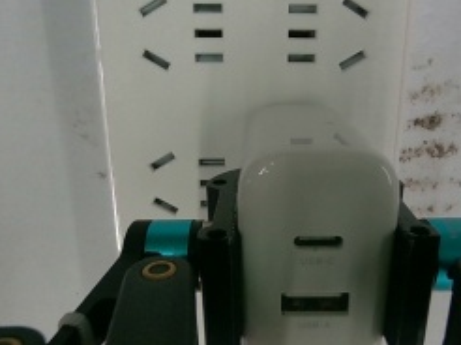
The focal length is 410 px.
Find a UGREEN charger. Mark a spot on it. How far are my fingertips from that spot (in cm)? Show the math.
Where the fingertips would meet: at (290, 203), depth ≈ 11.2 cm
UGREEN charger: at (317, 195), depth ≈ 7.6 cm
Forward = object depth − fingertip depth = 7.6 − 11.2 = -3.6 cm
Right of the fingertips ≈ 0.2 cm
Down from the fingertips ≈ -0.3 cm
Distance = √(forward² + right² + down²) = √((-3.6)² + 0.2² + (-0.3)²) = 3.6 cm
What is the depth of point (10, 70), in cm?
13.5
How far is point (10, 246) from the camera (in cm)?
15.3
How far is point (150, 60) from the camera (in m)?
0.110
